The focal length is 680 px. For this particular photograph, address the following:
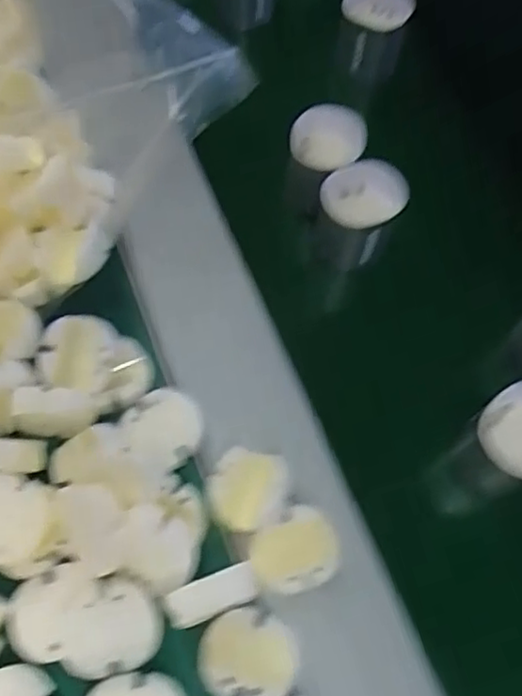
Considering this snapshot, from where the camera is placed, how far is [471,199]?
21.52 inches

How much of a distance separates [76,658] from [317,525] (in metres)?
0.082

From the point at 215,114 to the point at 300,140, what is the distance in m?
0.051

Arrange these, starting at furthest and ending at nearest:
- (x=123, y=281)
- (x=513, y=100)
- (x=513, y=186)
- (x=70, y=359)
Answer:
(x=513, y=186), (x=513, y=100), (x=123, y=281), (x=70, y=359)

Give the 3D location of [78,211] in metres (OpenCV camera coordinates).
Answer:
(-0.067, -0.050, 0.246)

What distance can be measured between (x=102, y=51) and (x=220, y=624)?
0.676ft

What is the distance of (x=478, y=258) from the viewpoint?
0.595m

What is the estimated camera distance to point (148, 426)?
23.2 centimetres

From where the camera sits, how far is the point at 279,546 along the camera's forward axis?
22.0 cm

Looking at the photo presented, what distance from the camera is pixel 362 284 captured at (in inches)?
22.96

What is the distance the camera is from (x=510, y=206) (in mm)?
562

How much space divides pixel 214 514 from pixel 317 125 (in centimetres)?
15.7

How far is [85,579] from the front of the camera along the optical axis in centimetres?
20.9

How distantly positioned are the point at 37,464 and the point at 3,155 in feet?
0.367

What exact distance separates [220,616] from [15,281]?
132mm

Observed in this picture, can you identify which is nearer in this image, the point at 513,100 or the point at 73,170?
the point at 73,170

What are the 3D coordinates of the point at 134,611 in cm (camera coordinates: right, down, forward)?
(-3.7, 7.8, 20.6)

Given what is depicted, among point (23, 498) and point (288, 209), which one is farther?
point (288, 209)

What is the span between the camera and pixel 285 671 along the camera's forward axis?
20.7 centimetres

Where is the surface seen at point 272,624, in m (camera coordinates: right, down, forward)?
(0.003, 0.083, 0.211)

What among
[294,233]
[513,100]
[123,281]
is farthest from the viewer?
[513,100]

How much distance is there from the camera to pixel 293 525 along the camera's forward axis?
0.223 m

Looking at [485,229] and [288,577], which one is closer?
[288,577]
